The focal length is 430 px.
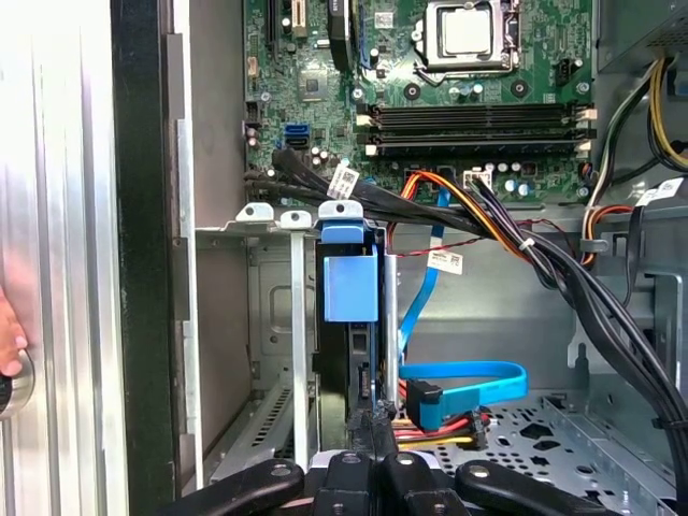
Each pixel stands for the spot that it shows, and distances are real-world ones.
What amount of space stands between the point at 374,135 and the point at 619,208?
0.166 metres

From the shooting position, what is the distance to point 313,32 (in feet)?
0.994

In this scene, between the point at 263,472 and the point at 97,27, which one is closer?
the point at 263,472

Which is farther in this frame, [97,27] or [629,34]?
[97,27]

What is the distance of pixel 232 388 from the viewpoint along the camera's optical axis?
0.888 feet

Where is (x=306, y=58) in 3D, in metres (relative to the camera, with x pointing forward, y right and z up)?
(0.305, -0.026, 0.148)

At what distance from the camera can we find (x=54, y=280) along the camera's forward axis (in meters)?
0.341

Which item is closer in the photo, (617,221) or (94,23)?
(617,221)

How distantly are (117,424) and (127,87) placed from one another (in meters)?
0.290

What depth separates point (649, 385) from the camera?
0.193 metres

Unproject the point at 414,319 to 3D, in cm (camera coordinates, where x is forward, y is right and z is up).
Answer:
(26.6, 4.5, -3.5)

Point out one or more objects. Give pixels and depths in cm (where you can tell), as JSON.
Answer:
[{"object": "drive cage", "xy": [289, 323]}, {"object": "blue cable", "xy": [479, 396]}, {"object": "motherboard", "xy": [472, 86], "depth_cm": 29.9}, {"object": "disk", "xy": [350, 361], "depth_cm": 17.5}, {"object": "coloured power wires", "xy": [441, 435]}]

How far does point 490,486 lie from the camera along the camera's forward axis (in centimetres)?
10.3

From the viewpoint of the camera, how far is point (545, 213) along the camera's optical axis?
308 millimetres

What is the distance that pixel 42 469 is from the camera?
13.60 inches

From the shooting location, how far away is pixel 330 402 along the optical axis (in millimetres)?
177

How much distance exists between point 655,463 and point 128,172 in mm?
295

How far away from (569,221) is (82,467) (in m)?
0.428
